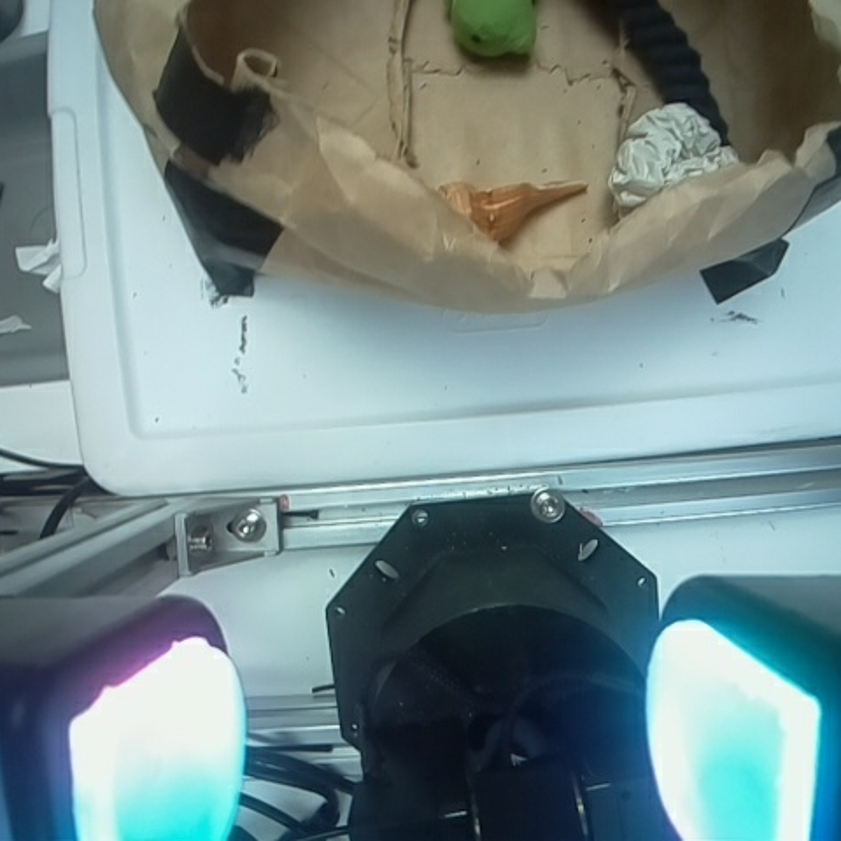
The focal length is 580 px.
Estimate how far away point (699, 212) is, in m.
0.160
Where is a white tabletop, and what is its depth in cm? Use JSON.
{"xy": [487, 375], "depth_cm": 28.4}
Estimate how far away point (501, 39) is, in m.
0.244
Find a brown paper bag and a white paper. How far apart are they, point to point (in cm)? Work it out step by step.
Brown paper bag: at (416, 247), depth: about 15.9 cm
White paper: at (668, 151), depth: about 23.5 cm
Offset in the image plane: about 12.3 cm
Depth offset = 23.5 - 15.9 = 7.6 cm
Straight-line distance = sqrt(offset in the image plane^2 + depth offset^2) = sqrt(12.3^2 + 7.6^2) = 14.5 cm
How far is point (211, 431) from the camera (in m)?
0.292
